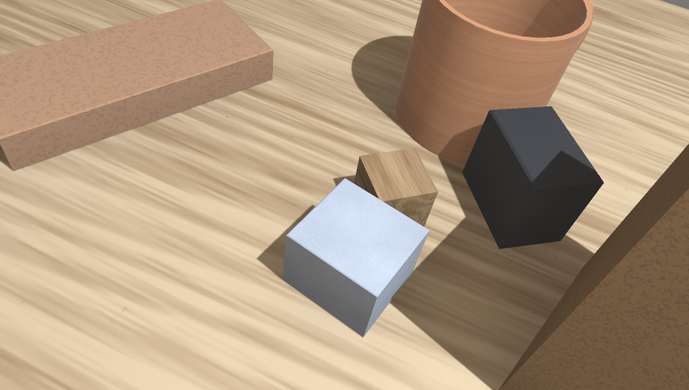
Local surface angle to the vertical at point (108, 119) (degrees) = 0 deg
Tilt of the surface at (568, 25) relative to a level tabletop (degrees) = 90 deg
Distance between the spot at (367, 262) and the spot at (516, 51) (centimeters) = 13.0 cm
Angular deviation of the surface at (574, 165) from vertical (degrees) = 90 deg
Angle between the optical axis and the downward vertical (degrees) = 41 deg
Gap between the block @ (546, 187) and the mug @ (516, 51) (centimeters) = 0.5 cm
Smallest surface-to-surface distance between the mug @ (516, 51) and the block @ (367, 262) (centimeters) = 8.3 cm
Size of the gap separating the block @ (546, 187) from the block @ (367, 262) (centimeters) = 5.2 cm
